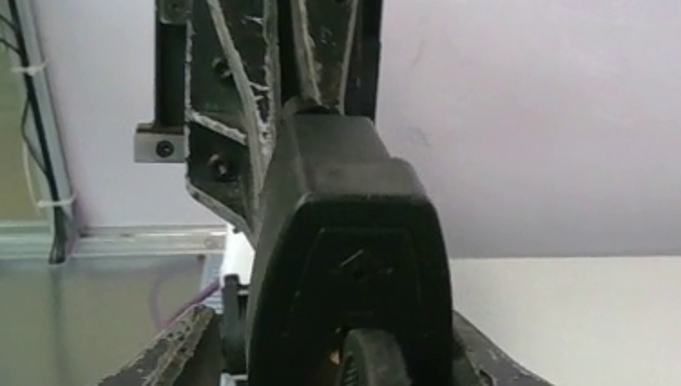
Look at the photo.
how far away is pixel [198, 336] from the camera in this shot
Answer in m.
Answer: 0.121 m.
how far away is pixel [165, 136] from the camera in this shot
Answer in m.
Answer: 0.249 m.
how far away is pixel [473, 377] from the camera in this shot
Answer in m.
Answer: 0.101 m.
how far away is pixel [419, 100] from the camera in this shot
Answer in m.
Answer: 0.871 m.
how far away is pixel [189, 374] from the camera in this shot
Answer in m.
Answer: 0.108 m.
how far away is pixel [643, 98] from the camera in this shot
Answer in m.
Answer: 0.881 m.
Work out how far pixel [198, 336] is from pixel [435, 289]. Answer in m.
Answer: 0.038 m.
